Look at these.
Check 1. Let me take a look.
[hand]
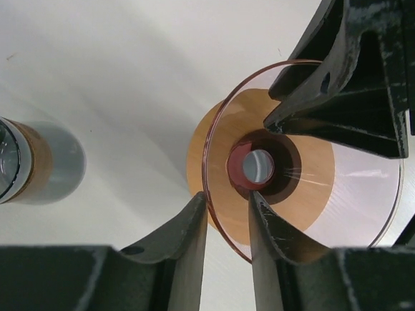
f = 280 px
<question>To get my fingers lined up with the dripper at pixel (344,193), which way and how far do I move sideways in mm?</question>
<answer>right by 88 millimeters</answer>
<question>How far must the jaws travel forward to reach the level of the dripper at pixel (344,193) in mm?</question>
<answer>around 36 millimeters</answer>
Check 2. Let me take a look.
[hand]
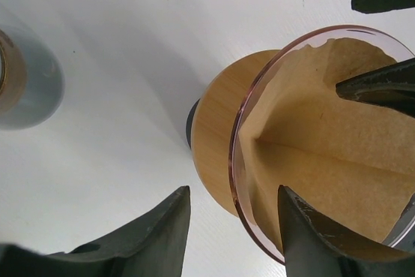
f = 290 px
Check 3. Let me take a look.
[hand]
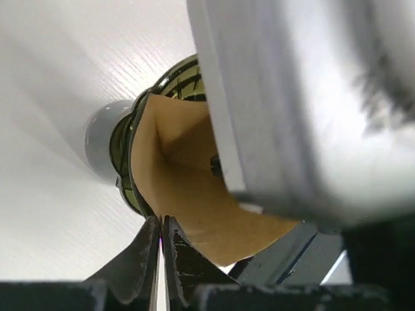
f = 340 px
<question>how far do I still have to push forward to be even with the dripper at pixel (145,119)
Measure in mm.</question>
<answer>around 37 millimeters</answer>
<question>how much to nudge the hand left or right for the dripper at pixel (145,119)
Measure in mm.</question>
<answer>left by 7 millimeters</answer>
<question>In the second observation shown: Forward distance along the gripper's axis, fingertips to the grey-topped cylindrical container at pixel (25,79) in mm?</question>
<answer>around 94 millimeters</answer>
